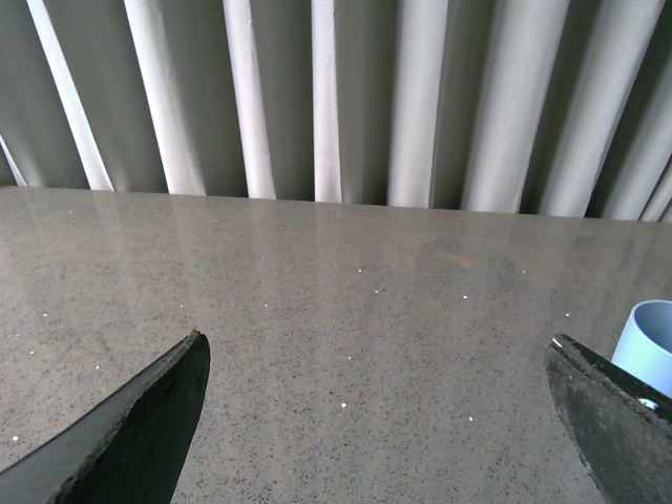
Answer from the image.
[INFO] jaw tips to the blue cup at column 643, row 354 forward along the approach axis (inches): 6.2
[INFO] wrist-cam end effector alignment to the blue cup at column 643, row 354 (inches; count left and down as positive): (-8.8, 5.9)
